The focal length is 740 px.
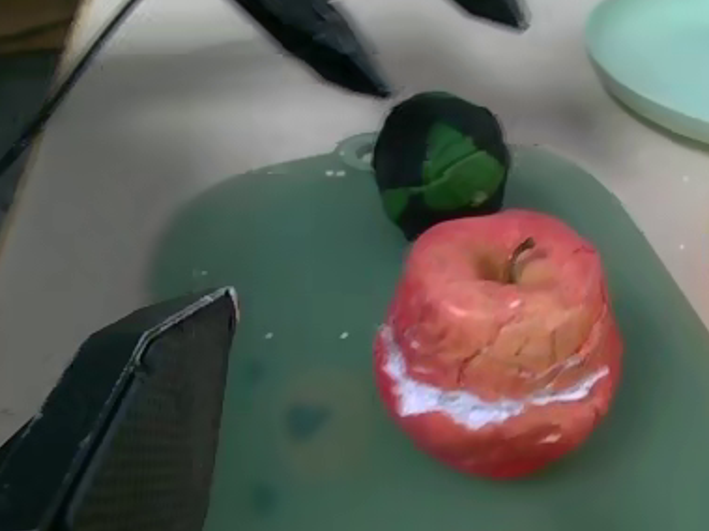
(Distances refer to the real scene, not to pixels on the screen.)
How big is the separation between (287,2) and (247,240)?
0.356ft

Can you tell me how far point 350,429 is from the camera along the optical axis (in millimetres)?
249

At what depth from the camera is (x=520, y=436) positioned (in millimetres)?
204

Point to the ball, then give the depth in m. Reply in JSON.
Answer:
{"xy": [438, 157], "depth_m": 0.275}

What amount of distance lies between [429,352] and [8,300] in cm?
18.7

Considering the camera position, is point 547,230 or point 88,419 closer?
point 88,419

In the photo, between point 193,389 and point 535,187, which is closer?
point 193,389

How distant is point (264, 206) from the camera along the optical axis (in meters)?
0.338

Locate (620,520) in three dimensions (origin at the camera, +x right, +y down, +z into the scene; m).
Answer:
(0.081, 0.078, 0.218)

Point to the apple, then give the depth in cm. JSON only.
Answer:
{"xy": [498, 339], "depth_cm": 19.8}

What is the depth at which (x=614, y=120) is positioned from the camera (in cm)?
38.8

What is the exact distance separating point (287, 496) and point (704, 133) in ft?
0.890

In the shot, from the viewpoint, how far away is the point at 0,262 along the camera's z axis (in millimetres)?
323

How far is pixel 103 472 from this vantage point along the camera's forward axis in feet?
0.209

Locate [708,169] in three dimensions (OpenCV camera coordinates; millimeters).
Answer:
(176, -48, 352)

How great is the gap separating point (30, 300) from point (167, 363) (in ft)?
0.825

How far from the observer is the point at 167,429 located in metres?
0.076

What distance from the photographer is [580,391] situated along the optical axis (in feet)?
0.672

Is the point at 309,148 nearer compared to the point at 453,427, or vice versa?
the point at 453,427
